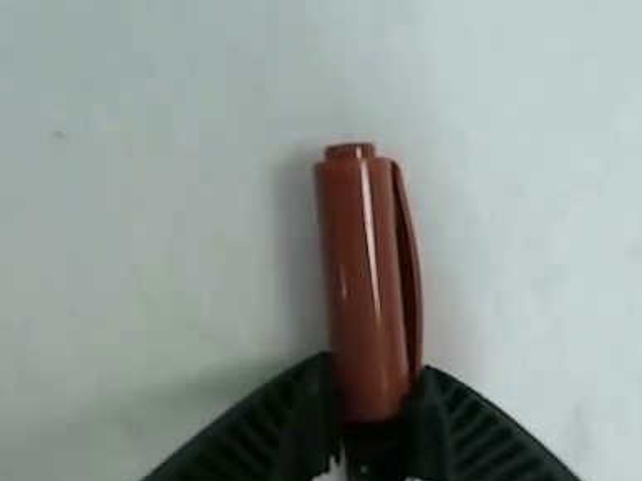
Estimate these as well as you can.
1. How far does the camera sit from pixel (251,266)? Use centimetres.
About 14.5 centimetres.
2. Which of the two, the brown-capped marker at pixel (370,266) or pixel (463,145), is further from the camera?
Pixel (463,145).
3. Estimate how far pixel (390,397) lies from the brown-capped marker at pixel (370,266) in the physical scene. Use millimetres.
About 23 millimetres.
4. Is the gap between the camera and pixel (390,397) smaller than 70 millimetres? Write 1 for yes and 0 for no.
0
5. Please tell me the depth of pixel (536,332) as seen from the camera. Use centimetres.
About 14.5 centimetres.
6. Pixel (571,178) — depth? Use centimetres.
About 14.2 centimetres.
